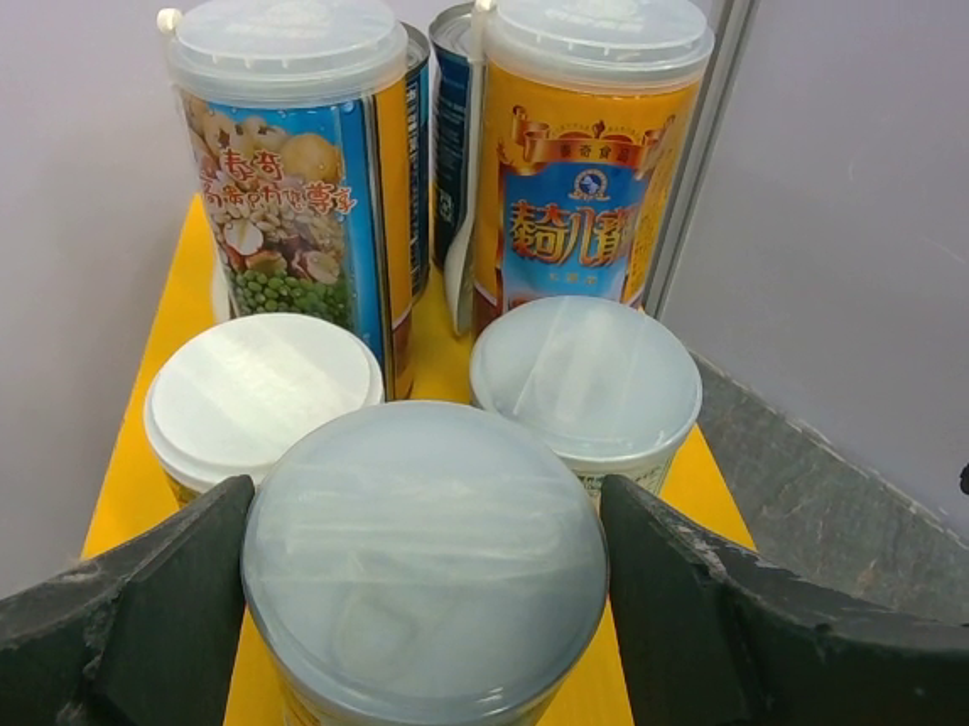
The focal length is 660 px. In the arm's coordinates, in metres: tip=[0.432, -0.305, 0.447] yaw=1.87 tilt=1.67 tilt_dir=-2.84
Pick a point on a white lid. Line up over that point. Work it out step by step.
White lid: at (426, 566)
Spot straight below the gripper: (428, 489)
Error right in the picture ≈ 0.000 m
Error up in the picture ≈ -0.024 m
Picture right, in the arm's axes = (cos(yaw), sin(yaw)) = (cos(1.87), sin(1.87)) = (-0.295, 0.956)
Picture up, in the arm's axes = (-sin(yaw), cos(yaw)) = (-0.956, -0.295)
Move = error right · picture right + error up · picture up = 0.000 · (-0.295, 0.956) + (-0.024) · (-0.956, -0.295) = (0.023, 0.007) m
New position = tip + move = (0.432, -0.305) + (0.023, 0.007) = (0.455, -0.298) m
Distance to move = √(0.023² + 0.007²) = 0.024 m
Lined up already (within 0.02 m)? 0.024 ≥ 0.02, so no
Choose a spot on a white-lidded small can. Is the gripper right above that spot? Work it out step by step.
White-lidded small can: at (584, 370)
Spot straight below the gripper: (428, 489)
Error right in the picture ≈ 0.045 m
Error up in the picture ≈ 0.050 m
Picture right, in the arm's axes = (cos(yaw), sin(yaw)) = (cos(1.87), sin(1.87)) = (-0.295, 0.956)
Picture up, in the arm's axes = (-sin(yaw), cos(yaw)) = (-0.956, -0.295)
Move = error right · picture right + error up · picture up = 0.045 · (-0.295, 0.956) + 0.050 · (-0.956, -0.295) = (-0.061, 0.028) m
New position = tip + move = (0.432, -0.305) + (-0.061, 0.028) = (0.371, -0.277) m
Distance to move = √((-0.061)² + 0.028²) = 0.067 m
Lined up (within 0.02 m)? 0.067 ≥ 0.02, so no
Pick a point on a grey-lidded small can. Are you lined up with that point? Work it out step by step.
Grey-lidded small can: at (449, 32)
Spot straight below the gripper: (428, 489)
Error right in the picture ≈ 0.008 m
Error up in the picture ≈ 0.210 m
Picture right, in the arm's axes = (cos(yaw), sin(yaw)) = (cos(1.87), sin(1.87)) = (-0.295, 0.956)
Picture up, in the arm's axes = (-sin(yaw), cos(yaw)) = (-0.956, -0.295)
Move = error right · picture right + error up · picture up = 0.008 · (-0.295, 0.956) + 0.210 · (-0.956, -0.295) = (-0.203, -0.054) m
New position = tip + move = (0.432, -0.305) + (-0.203, -0.054) = (0.229, -0.359) m
Distance to move = √((-0.203)² + (-0.054)²) = 0.210 m
Lined up (within 0.02 m)? 0.210 ≥ 0.02, so no
